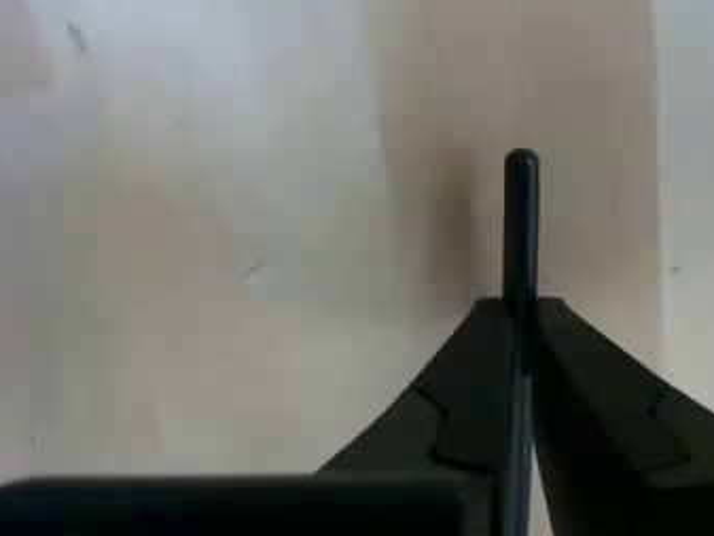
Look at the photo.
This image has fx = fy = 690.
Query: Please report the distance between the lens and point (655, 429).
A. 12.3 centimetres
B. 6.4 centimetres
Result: B.
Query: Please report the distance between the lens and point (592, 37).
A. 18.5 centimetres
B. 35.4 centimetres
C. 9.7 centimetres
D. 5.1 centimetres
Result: C.
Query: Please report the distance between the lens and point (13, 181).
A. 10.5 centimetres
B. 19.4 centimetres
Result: A.
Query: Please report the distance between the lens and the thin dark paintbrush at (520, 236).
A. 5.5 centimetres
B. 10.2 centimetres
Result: B.
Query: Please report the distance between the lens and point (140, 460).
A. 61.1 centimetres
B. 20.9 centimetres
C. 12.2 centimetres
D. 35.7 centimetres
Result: C.
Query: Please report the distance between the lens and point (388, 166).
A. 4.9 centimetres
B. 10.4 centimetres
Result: B.
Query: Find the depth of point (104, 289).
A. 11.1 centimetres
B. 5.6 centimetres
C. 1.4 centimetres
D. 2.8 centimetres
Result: A.
